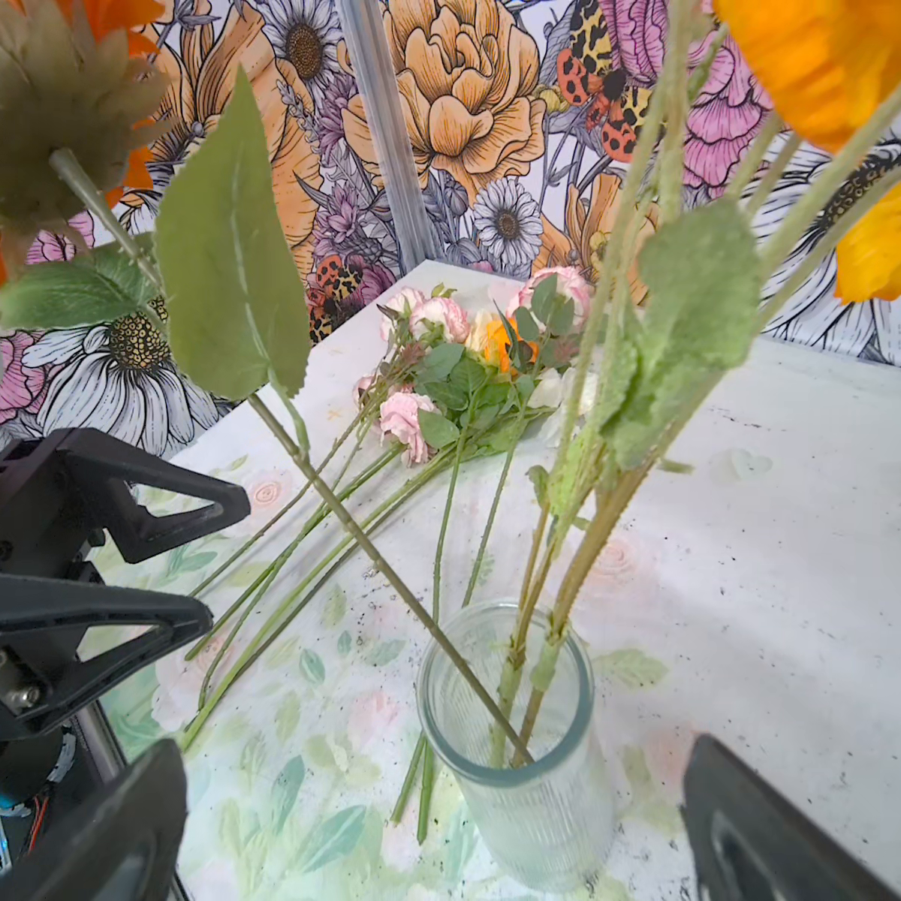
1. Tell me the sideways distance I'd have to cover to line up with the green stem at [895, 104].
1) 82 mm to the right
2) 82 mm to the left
1
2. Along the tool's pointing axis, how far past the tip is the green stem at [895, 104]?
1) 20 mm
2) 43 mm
2
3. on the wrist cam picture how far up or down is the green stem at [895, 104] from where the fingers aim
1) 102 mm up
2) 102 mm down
1
